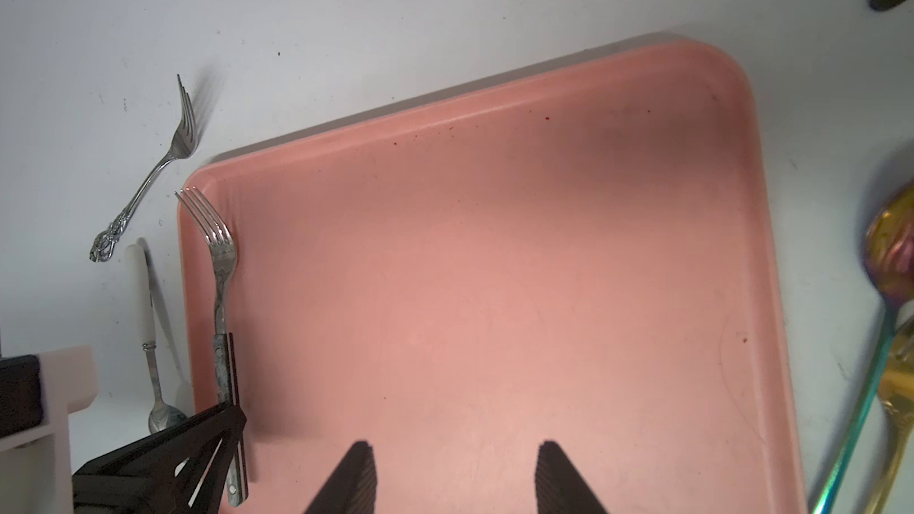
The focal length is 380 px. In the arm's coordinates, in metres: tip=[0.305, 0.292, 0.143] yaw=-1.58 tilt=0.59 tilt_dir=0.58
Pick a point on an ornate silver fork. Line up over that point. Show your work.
Ornate silver fork: pixel (145, 192)
Where the gripper would land: (534, 345)
Offset right in the picture: about -0.340 m
Offset up in the picture: about 0.095 m
Picture right, in the arm's axes = (cos(yaw), sin(yaw)) = (cos(-1.58), sin(-1.58)) = (-0.009, -1.000)
Picture up, in the arm's axes = (-sin(yaw), cos(yaw)) = (1.000, -0.009)
Move = offset right * picture right + offset up * picture up = -0.340 * (-0.009, -1.000) + 0.095 * (1.000, -0.009) = (0.098, 0.339) m
Goal = tip + move = (0.305, 0.292) + (0.098, 0.339) = (0.403, 0.631) m
Length of the move = sqrt(0.098^2 + 0.339^2) = 0.353 m
Already lined up (within 0.02 m)? 0.353 >= 0.02, so no
